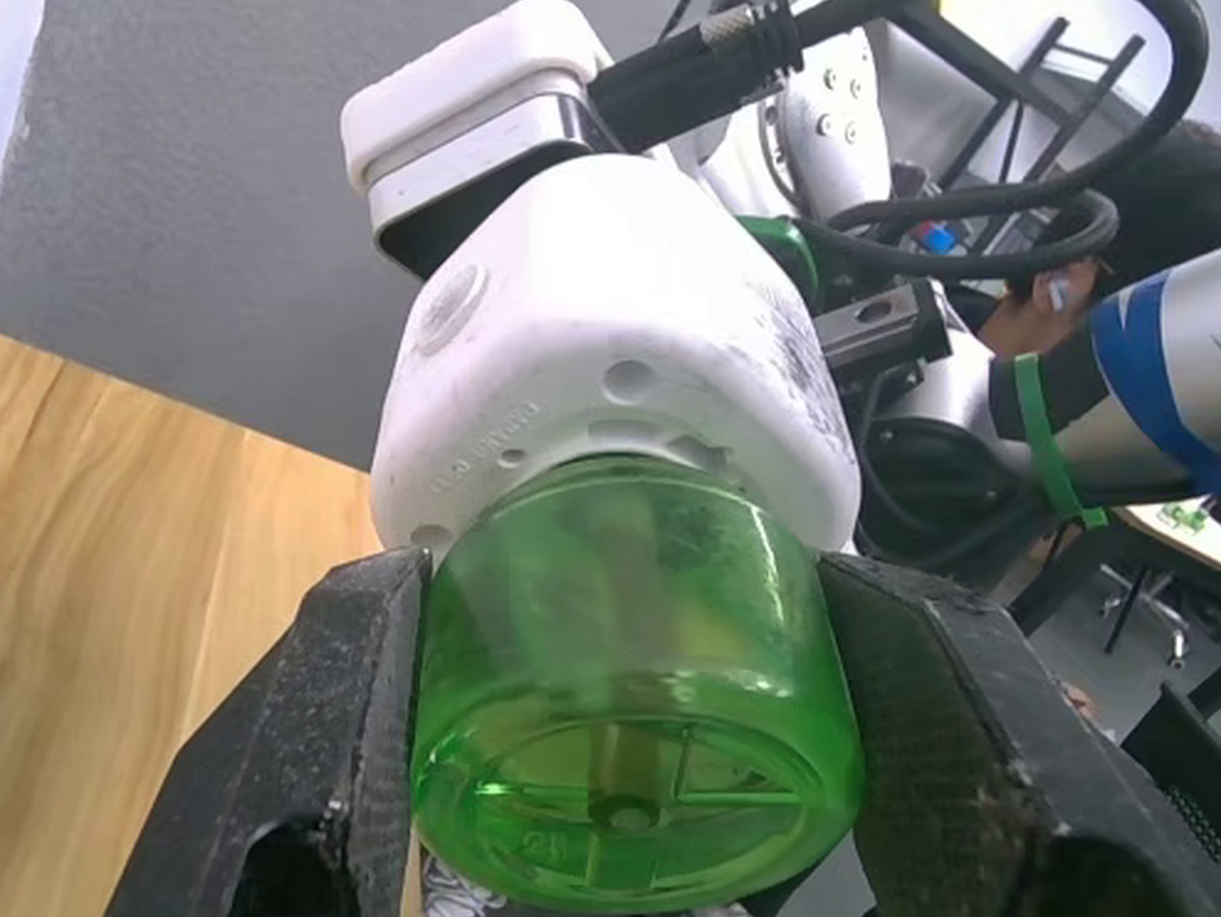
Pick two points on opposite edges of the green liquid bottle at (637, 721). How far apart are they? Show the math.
Actual size ≈ 4.5 cm
Opposite edges: (637, 456), (637, 910)
Apparent size = 910 − 456 = 454 px
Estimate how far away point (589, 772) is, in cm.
8.7
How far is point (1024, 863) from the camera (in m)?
0.063
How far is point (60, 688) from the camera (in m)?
0.281
